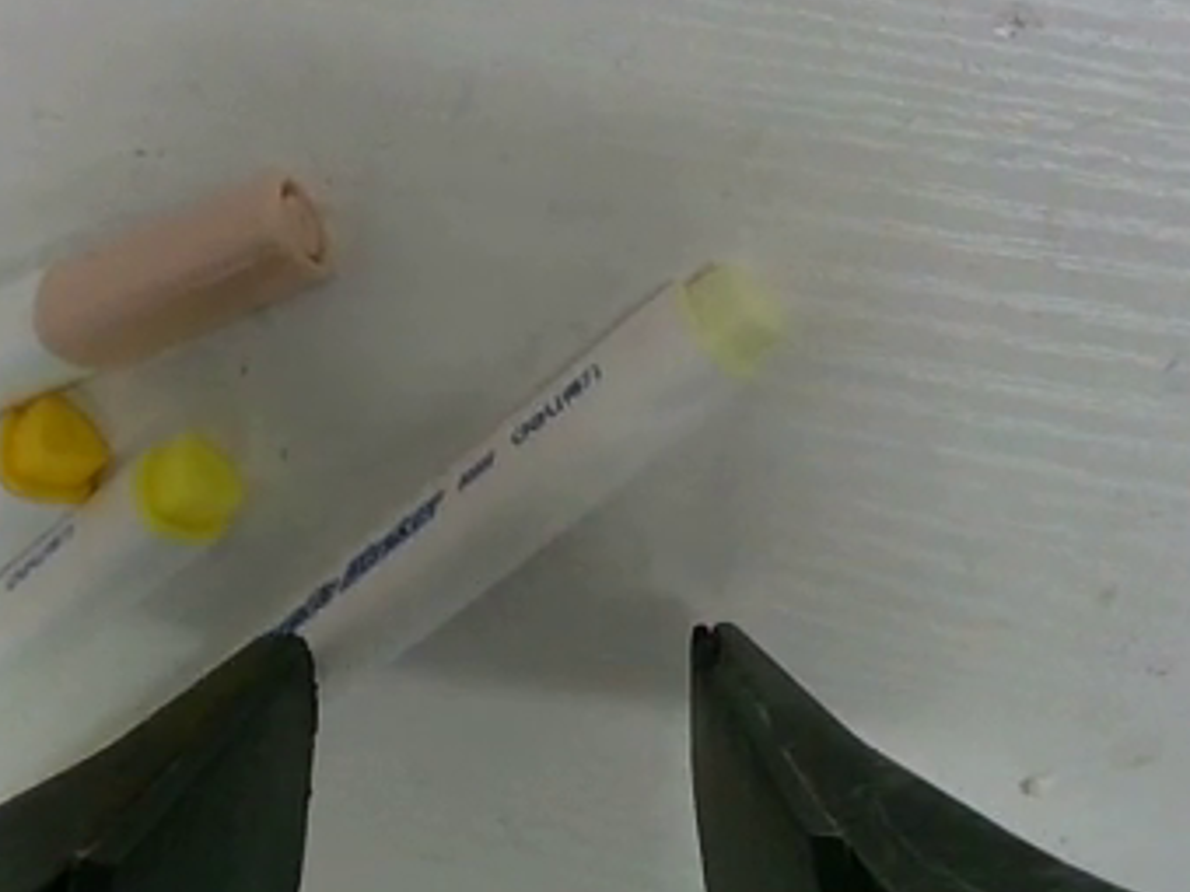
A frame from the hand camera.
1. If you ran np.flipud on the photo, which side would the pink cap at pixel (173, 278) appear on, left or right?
Left
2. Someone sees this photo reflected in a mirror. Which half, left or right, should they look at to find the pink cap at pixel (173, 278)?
Right
